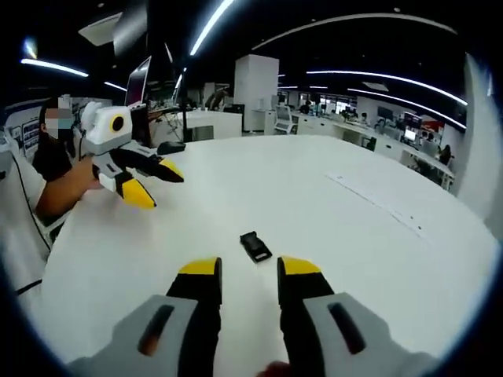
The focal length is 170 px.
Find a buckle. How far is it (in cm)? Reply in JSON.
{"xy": [255, 246], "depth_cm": 17.1}
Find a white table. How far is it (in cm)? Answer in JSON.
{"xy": [377, 259], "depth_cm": 14.8}
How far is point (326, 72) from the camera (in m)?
3.729
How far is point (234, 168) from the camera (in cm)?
37.8
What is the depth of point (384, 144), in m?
1.424
